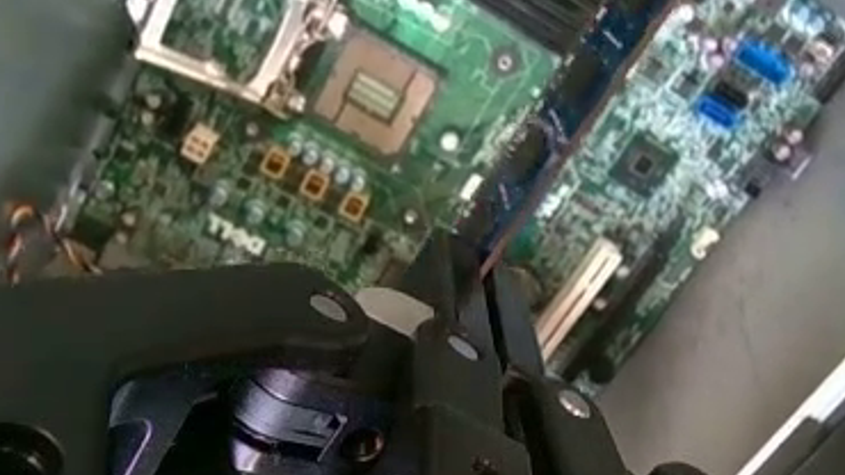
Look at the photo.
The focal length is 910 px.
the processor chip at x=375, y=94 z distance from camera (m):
0.363
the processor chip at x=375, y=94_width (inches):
1.5
